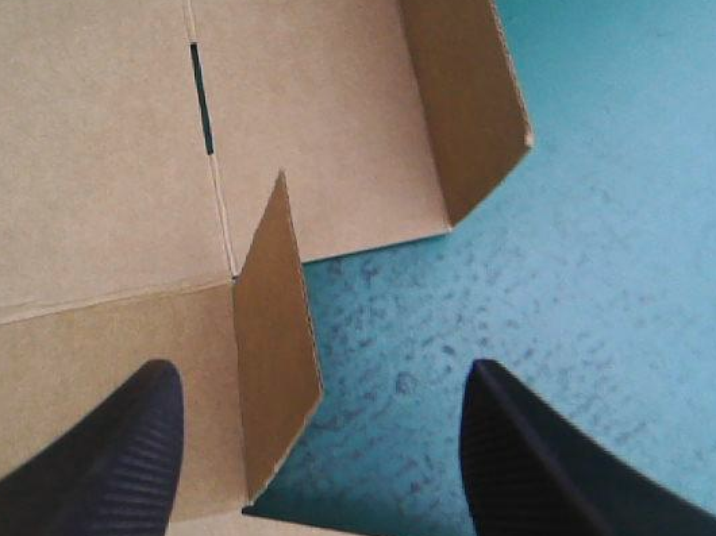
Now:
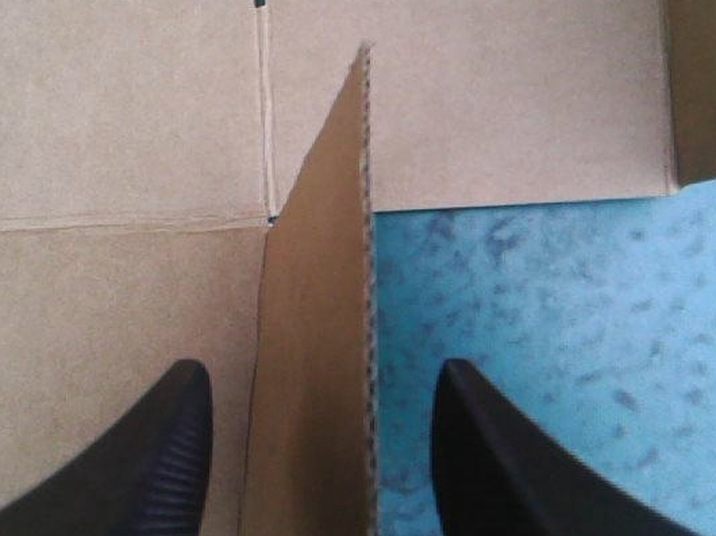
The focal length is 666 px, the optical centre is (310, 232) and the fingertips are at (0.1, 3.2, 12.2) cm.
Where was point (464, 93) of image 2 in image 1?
[334, 190]
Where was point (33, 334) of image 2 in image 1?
[91, 370]
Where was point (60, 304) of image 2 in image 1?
[106, 349]
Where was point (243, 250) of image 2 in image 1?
[219, 299]
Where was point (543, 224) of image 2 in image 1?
[390, 258]
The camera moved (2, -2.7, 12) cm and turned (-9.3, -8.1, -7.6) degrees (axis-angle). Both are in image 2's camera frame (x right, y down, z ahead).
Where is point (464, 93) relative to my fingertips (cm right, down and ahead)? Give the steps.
In image 1: (334, 190)
Lens distortion: small, but the point shifts too little to triangulate reliably
Depth ≈ 17.6 cm
Right of the camera = (x - centre x) * depth / focal length = (464 - 310) * 17.6 / 666 = 4.1 cm
Down from the camera = (y - centre y) * depth / focal length = (93 - 232) * 17.6 / 666 = -3.7 cm
From the fingertips = (right, down, depth) - fingertips = (4.1, -3.7, 17.6) - (0.1, 3.2, 12.2) = (4.0, -6.9, 5.4) cm
If I closed now, would that point be between the fingertips? no
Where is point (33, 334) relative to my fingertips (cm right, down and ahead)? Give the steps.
In image 1: (91, 370)
Lens distortion: small
Corrected for the turn = (91, 370) rotated by (9.3, 8.1, 7.6) degrees = (186, 235)
Parallax in x = 186 - 33 = 153 px
Pixels from centre = 186 - 310 = -124 px
Depth = (focal length * move right - pixels from centre * move ahead) / parallax = (666 * 2 - (-124) * 12) / 153 = (1332 - (-1488)) / 153 = 2820 / 153 = 18.4 cm
Right of the camera = (x - centre x) * depth / focal length = (33 - 310) * 18.4 / 666 = -7.7 cm
Down from the camera = (y - centre y) * depth / focal length = (334 - 232) * 18.4 / 666 = 2.8 cm
From the fingertips = (right, down, depth) - fingertips = (-7.7, 2.8, 18.4) - (0.1, 3.2, 12.2) = (-7.8, -0.4, 6.2) cm
If I closed now, would that point be between the fingertips? no
